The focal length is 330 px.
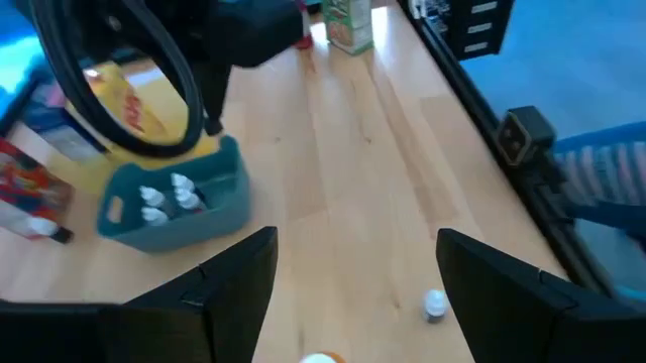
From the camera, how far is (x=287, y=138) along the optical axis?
0.434 metres

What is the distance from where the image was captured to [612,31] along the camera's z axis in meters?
1.663

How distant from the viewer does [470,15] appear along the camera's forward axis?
65.1 centimetres

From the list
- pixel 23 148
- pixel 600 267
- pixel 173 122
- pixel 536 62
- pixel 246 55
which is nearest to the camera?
pixel 246 55

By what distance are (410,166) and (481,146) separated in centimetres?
8.5

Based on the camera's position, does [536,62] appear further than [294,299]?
Yes

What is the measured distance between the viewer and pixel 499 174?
34.5 cm

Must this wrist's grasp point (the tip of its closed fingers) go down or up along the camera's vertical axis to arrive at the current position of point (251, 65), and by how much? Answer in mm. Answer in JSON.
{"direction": "up", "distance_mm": 90}

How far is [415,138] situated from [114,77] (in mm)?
364

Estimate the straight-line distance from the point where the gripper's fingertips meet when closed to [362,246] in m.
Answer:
0.221

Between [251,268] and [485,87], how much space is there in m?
1.759

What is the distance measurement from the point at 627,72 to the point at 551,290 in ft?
6.649

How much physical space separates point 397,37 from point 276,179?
319 mm

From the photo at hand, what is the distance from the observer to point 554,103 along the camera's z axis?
1.449 metres

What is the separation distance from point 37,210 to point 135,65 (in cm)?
36.0

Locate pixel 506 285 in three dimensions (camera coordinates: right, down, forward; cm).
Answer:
(3.9, 2.2, 7.1)

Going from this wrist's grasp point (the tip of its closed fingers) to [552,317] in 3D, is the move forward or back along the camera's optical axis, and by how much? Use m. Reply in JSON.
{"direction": "back", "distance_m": 0.051}

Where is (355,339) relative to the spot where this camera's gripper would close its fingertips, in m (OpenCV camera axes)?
(0.015, 0.113, 0.167)

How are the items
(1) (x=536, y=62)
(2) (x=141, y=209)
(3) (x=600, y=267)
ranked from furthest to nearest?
(1) (x=536, y=62) → (2) (x=141, y=209) → (3) (x=600, y=267)

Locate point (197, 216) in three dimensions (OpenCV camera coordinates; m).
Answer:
(-0.123, 0.030, 0.311)

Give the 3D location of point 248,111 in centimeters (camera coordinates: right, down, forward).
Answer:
(-11.4, -10.8, 48.2)

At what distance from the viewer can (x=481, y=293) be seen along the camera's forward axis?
80mm

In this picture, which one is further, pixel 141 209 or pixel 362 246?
pixel 141 209

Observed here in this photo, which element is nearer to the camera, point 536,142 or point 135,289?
point 536,142

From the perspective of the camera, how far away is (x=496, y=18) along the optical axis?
65.9cm

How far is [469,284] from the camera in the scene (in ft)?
0.278

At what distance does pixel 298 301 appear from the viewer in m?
0.304
